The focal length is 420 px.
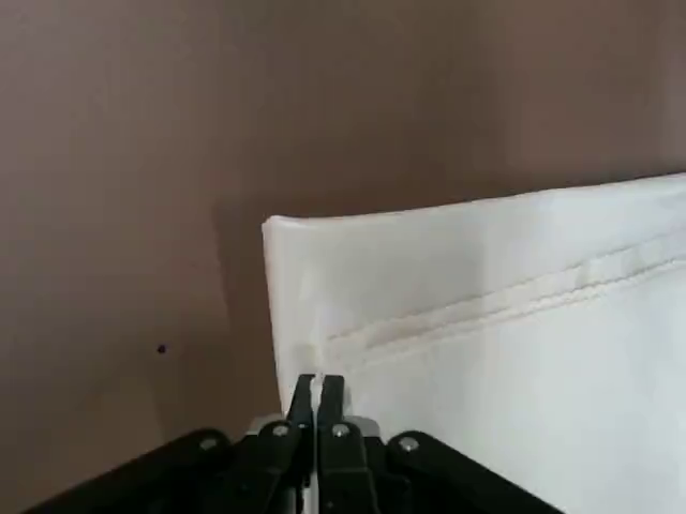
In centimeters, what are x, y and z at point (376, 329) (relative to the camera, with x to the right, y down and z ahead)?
(1.4, 3.0, 18.7)

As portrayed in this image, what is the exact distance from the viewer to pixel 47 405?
0.520ft

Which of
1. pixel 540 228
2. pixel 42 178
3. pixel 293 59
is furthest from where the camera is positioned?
pixel 540 228

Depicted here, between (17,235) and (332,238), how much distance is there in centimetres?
12.0

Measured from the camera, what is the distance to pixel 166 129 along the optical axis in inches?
6.69

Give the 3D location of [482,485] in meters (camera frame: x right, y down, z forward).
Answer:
(0.029, 0.047, 0.087)

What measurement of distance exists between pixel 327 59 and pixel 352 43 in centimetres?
1.5

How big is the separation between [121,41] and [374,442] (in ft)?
0.58

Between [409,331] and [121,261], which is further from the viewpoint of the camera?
[409,331]

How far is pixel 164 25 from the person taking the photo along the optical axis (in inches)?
6.68

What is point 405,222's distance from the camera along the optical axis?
0.19 m

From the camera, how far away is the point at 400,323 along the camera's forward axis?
0.627ft

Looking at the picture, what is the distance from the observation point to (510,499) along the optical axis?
0.273ft

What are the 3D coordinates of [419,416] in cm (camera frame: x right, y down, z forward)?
(3.5, 7.2, 19.6)

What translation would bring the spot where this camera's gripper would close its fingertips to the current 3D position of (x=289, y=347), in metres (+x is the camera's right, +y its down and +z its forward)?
(-0.015, -0.015, 0.020)

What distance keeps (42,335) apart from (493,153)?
21.7cm

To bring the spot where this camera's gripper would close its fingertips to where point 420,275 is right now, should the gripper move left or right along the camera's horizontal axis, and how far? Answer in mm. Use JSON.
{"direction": "right", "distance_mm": 43}

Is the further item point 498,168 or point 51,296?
point 498,168

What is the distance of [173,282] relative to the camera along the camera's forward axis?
0.17 metres

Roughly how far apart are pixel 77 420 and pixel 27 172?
0.319 feet

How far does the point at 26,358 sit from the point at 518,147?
24.1 cm

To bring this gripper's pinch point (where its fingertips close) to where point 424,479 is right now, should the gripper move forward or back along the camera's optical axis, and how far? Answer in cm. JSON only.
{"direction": "back", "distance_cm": 6.2}

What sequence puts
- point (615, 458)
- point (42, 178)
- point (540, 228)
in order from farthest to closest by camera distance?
point (615, 458) > point (540, 228) > point (42, 178)

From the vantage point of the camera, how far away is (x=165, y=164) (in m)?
0.17

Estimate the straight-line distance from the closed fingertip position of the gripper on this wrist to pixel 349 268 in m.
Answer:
0.06

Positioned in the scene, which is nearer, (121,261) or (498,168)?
(121,261)

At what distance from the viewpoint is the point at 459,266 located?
198mm
